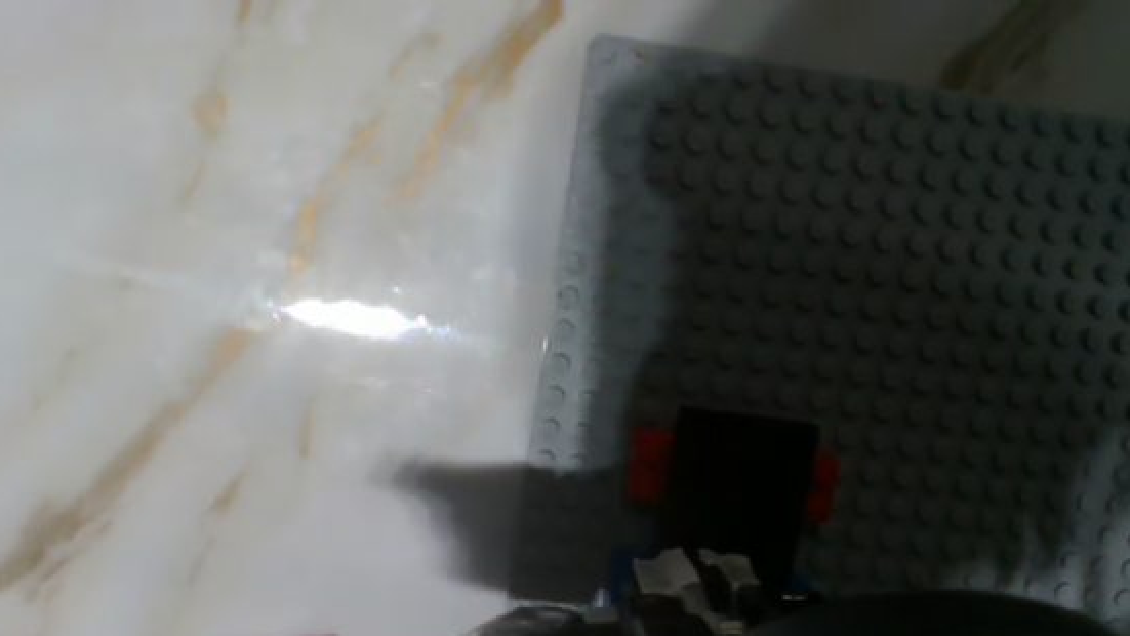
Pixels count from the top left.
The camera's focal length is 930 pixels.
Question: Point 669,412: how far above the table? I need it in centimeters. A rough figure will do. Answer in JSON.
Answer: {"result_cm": 0}

